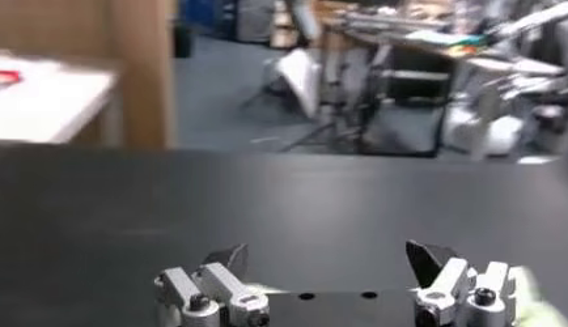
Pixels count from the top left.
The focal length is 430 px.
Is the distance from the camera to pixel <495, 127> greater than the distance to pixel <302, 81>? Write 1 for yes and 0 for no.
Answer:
0
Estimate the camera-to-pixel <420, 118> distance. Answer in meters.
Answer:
3.59 m
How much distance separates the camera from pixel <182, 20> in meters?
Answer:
7.57 m
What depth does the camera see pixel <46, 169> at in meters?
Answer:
0.54 m
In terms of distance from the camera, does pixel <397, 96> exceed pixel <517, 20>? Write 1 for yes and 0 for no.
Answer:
1
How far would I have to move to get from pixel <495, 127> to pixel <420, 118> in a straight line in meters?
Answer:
0.87 m
